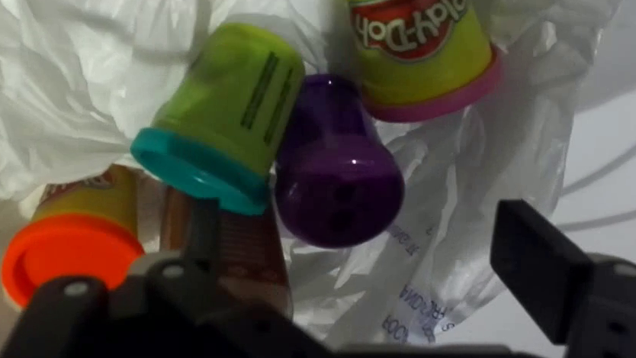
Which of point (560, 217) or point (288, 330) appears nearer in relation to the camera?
point (288, 330)

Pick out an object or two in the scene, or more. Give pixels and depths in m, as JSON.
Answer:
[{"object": "pink lid", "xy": [441, 104], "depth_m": 0.191}, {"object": "orange lid", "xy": [73, 249], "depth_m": 0.191}]

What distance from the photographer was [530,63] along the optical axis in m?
0.195

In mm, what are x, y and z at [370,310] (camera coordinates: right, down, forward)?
(21, 54, 241)

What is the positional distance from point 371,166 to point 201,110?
0.058 m

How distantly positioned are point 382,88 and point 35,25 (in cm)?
12.4

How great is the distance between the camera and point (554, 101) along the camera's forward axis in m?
0.196

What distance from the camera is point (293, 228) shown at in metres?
0.200

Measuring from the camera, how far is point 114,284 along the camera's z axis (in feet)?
0.666

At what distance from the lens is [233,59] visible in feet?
0.618

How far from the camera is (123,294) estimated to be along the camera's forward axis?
0.377 ft

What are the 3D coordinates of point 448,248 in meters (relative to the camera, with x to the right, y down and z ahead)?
(0.048, 0.026, 0.220)

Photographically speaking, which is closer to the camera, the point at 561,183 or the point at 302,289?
the point at 561,183

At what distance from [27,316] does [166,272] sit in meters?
0.027

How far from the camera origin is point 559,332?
14.1cm

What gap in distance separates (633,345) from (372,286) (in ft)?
0.504

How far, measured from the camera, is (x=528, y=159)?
0.204 meters
